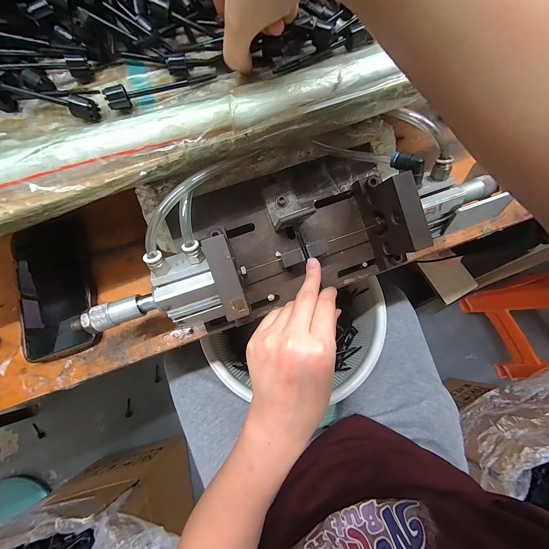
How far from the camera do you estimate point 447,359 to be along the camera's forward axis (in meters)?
1.01

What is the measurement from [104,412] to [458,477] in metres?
1.06

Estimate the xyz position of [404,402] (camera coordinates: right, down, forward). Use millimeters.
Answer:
(203, 199, 375)

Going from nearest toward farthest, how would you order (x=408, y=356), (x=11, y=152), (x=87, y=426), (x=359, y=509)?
(x=11, y=152) < (x=359, y=509) < (x=408, y=356) < (x=87, y=426)

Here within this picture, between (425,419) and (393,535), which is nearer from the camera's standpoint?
(393,535)

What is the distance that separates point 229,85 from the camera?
20.2 centimetres

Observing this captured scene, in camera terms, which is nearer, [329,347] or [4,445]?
[329,347]

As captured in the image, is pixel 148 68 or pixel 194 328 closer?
pixel 148 68

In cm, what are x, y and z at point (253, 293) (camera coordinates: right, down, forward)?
(-2.4, 2.1, 27.0)

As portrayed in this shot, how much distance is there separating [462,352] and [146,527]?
1.16 metres

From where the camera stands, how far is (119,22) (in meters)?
0.20

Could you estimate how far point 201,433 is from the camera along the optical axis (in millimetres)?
395

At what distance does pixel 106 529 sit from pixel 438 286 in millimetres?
1075

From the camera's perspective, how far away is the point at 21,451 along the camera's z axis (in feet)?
2.88

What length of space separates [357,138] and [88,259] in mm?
363

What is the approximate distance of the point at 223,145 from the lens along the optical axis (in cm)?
19.0

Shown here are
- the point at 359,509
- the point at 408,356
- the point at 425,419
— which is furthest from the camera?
the point at 408,356

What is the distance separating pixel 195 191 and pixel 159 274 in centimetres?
12.1

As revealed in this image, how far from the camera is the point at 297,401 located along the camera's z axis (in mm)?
172

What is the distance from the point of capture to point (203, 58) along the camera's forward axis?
0.716ft

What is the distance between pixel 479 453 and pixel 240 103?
2.519 feet

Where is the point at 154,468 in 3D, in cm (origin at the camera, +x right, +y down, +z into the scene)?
(-32.9, 53.2, 66.1)

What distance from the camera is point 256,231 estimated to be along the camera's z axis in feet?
0.88
